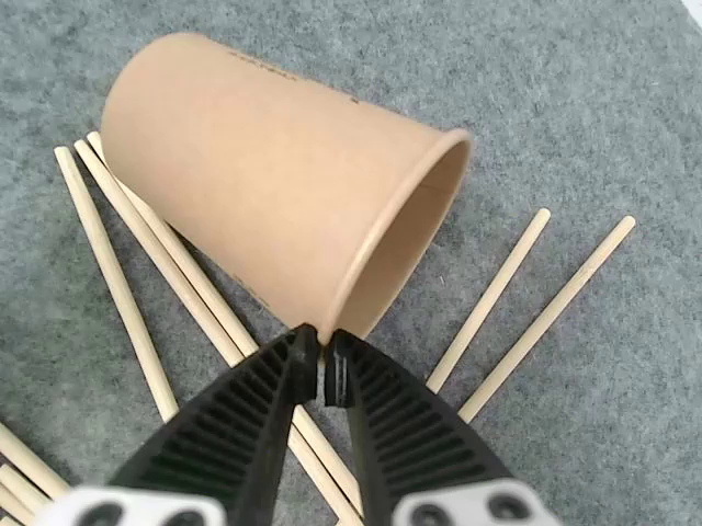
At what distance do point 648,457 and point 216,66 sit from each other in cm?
23.5

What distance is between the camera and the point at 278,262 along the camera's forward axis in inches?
4.85

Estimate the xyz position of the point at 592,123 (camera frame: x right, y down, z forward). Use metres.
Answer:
(0.114, -0.065, 0.230)

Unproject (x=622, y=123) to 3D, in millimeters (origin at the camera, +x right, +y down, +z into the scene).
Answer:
(130, -66, 234)

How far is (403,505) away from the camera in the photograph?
7.7 centimetres

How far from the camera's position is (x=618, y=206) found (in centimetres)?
22.9

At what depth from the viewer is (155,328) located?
17.8cm

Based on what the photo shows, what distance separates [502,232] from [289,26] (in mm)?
124

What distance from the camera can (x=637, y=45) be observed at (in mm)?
243

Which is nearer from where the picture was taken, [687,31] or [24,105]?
[24,105]

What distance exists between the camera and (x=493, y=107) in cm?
22.0

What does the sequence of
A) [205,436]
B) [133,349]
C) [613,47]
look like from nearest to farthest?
[205,436]
[133,349]
[613,47]

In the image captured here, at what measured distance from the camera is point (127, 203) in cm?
17.9

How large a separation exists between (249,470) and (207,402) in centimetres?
1.8

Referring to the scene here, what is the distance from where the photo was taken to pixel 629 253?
9.02 inches

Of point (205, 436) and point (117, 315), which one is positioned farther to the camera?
point (117, 315)

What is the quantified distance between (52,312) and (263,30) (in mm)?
134

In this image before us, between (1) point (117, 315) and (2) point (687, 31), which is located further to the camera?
(2) point (687, 31)

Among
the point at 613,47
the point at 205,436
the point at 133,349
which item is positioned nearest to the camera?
the point at 205,436

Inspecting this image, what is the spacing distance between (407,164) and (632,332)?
0.171 meters

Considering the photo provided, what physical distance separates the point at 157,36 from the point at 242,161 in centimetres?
10.8

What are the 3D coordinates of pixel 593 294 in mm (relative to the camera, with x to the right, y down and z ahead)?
(110, 14, 223)

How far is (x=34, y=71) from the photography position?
0.186 m
